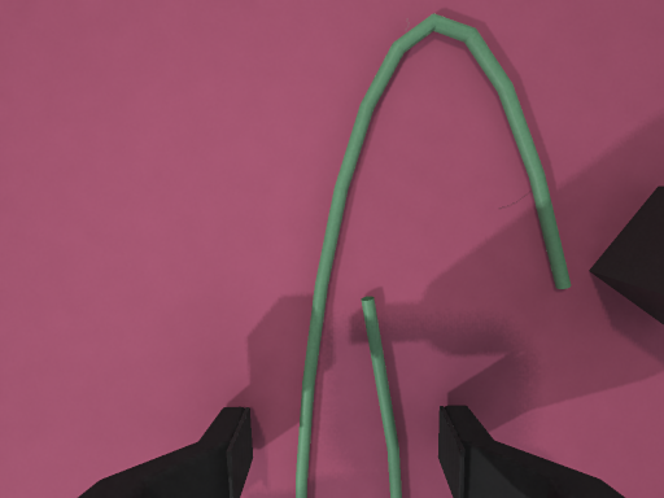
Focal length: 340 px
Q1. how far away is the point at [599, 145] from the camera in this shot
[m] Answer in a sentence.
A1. Looking through the camera, the point at [599, 145] is about 0.10 m away.

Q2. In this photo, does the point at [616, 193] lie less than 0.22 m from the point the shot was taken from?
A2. Yes.

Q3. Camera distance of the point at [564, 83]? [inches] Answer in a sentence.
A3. The range from the camera to the point at [564, 83] is 4 in.

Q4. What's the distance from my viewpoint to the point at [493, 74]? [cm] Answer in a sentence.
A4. The point at [493, 74] lies at roughly 9 cm from the camera.

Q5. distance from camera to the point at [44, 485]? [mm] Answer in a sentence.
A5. The z-distance from the camera to the point at [44, 485] is 119 mm.

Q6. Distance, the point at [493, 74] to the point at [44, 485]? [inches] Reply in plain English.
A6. Straight-line distance, the point at [493, 74] to the point at [44, 485]: 8 in.

